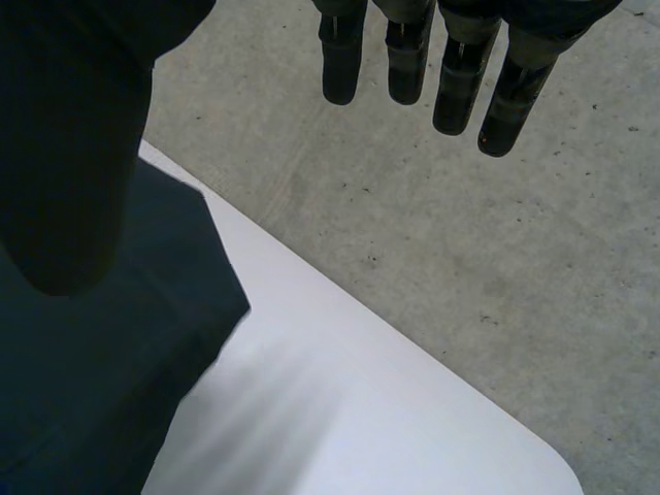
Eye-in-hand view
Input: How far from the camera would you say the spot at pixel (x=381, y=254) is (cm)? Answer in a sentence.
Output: From the lens, the spot at pixel (x=381, y=254) is about 69 cm away.
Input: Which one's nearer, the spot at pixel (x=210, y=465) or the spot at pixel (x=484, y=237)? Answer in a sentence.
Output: Between the spot at pixel (x=210, y=465) and the spot at pixel (x=484, y=237), the lens is nearest to the spot at pixel (x=210, y=465).
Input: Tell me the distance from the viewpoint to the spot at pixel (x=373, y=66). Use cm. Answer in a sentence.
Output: Measured from the camera, the spot at pixel (x=373, y=66) is 65 cm away.
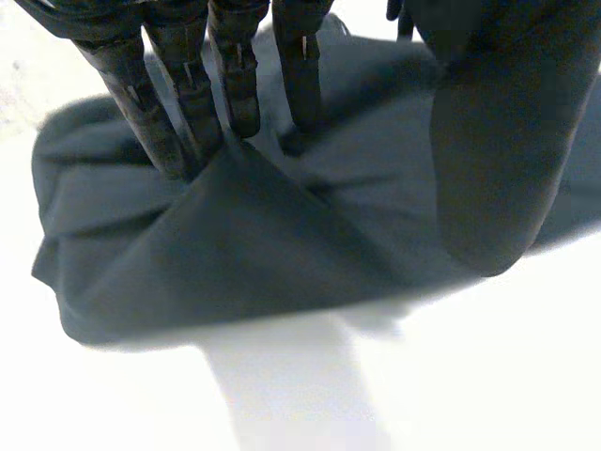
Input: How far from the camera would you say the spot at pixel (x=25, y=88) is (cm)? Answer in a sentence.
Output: From the lens, the spot at pixel (x=25, y=88) is about 63 cm away.
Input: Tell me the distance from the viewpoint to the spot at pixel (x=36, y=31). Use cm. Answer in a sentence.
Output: Measured from the camera, the spot at pixel (x=36, y=31) is 61 cm away.
